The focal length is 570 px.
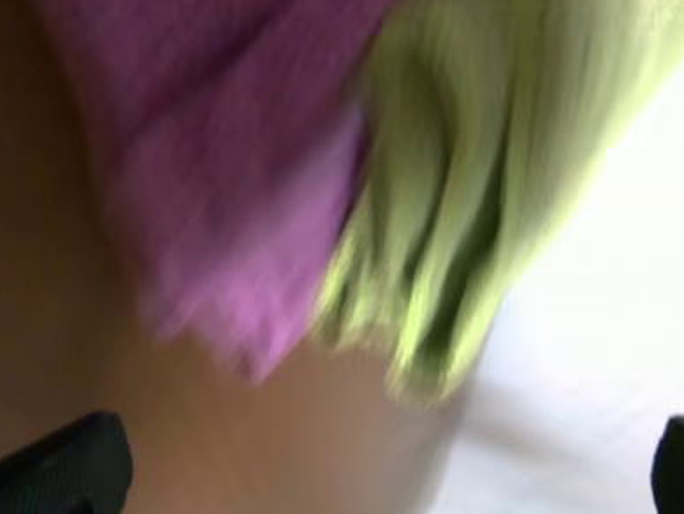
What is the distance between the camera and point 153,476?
0.766ft

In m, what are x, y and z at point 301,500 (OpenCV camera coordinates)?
(-0.028, 0.174, 0.415)

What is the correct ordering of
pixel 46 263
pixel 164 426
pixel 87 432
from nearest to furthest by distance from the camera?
pixel 87 432, pixel 46 263, pixel 164 426

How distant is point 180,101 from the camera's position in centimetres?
12.2

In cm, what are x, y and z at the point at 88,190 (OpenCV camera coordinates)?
(-5.8, -1.5, 13.5)

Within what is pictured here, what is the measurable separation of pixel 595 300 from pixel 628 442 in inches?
8.37

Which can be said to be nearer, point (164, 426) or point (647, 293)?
point (164, 426)

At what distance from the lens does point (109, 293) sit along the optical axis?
158 millimetres

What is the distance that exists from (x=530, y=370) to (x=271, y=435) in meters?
0.401

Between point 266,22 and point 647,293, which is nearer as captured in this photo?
point 266,22

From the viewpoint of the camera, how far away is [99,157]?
0.131 meters

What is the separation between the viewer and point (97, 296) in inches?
6.13

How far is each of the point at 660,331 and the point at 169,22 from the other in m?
0.470

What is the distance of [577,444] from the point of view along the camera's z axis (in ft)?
2.162

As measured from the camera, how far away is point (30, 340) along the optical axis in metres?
0.148

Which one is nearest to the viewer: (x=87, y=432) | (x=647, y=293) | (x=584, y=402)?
(x=87, y=432)

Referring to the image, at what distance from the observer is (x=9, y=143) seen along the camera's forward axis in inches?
4.52

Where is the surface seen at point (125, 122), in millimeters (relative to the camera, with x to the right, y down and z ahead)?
(-46, -29, 124)

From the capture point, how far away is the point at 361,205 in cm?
15.6

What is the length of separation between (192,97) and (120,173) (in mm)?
28

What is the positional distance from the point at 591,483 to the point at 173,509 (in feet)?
1.984

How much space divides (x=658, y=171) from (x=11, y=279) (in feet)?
1.210

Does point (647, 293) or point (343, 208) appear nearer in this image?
point (343, 208)
